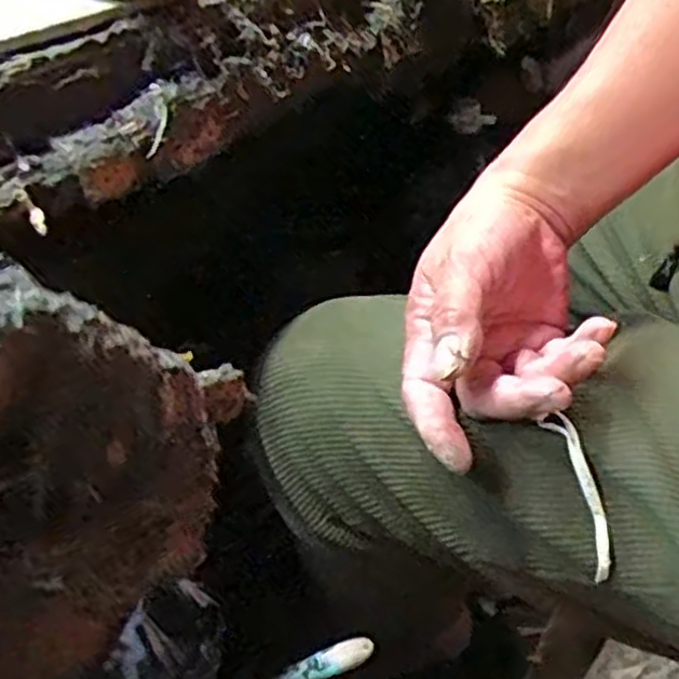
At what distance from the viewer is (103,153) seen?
0.37 m

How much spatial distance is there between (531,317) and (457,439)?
0.09 metres

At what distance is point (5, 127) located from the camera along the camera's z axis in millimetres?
350

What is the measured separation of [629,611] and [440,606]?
0.43 metres

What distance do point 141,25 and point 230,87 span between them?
5.4 cm

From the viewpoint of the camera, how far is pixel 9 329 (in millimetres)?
174

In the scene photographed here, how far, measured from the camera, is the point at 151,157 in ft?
1.27

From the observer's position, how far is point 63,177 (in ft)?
1.18

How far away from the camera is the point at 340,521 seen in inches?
17.65

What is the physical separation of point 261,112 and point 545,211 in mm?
171

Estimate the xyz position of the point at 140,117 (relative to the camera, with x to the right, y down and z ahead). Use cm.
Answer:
(-9.4, -10.7, 38.8)

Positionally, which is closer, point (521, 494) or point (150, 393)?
point (150, 393)

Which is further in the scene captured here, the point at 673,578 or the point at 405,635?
the point at 405,635

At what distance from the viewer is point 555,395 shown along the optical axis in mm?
335

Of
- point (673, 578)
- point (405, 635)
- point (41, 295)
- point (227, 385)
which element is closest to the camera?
point (41, 295)

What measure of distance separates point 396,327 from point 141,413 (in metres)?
0.27

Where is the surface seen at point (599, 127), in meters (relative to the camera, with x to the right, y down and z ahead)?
(0.136, -0.111, 0.399)

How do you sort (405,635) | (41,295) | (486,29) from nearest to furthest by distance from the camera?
(41,295) < (486,29) < (405,635)

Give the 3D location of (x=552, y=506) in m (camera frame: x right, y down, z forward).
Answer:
(0.099, 0.078, 0.364)

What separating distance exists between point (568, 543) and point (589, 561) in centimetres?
1.2

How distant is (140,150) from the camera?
0.38 metres

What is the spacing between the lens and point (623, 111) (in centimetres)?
39.6

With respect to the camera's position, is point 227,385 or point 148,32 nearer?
point 227,385
